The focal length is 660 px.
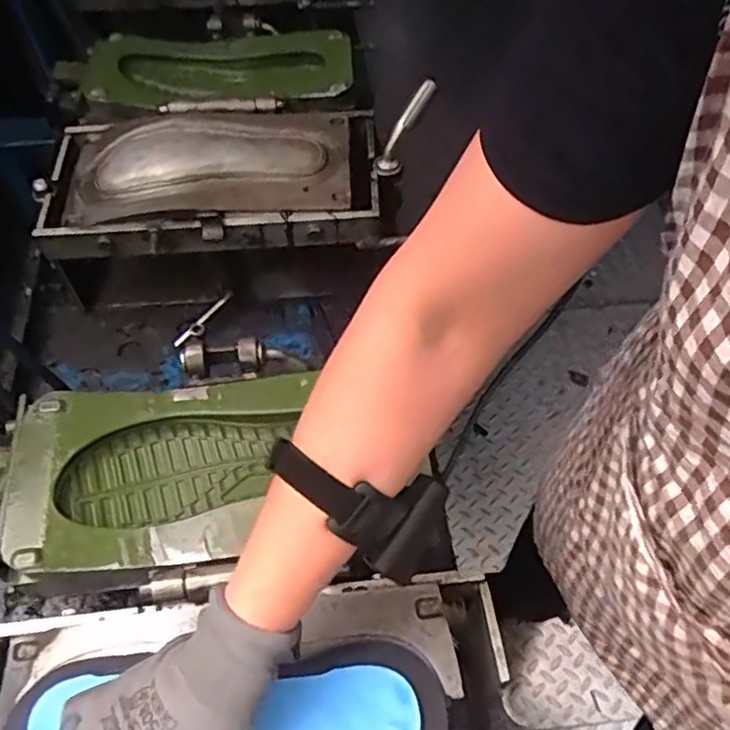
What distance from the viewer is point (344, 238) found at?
795 mm

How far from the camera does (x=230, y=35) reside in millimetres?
1044

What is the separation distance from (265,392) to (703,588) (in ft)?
1.310

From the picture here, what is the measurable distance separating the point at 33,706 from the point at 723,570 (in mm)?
440

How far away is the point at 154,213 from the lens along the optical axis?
774 mm

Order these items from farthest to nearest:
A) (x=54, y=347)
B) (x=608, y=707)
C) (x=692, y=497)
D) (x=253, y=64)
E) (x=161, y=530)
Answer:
(x=608, y=707), (x=253, y=64), (x=54, y=347), (x=161, y=530), (x=692, y=497)

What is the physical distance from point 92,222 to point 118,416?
30.5cm

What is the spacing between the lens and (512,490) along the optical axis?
1470 millimetres

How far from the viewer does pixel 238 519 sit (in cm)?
54.6

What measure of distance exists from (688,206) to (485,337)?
0.121m

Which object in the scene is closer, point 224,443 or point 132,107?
point 224,443

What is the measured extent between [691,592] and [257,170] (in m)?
0.642

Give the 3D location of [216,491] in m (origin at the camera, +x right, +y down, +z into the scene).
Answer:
(-0.134, 0.114, 0.583)

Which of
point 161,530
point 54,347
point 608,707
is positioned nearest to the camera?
point 161,530

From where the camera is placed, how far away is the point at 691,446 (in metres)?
0.322

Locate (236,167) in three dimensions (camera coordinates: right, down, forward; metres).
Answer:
(-0.153, -0.234, 0.797)

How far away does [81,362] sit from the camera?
851 mm

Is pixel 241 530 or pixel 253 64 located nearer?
pixel 241 530

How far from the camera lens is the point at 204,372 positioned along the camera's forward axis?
2.056 ft

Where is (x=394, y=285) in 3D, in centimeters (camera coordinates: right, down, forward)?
(1.7, -4.5, 37.5)

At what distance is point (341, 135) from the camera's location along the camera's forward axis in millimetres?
862

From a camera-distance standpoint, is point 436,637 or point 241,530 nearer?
point 436,637

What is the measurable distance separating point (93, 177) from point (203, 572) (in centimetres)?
55.4
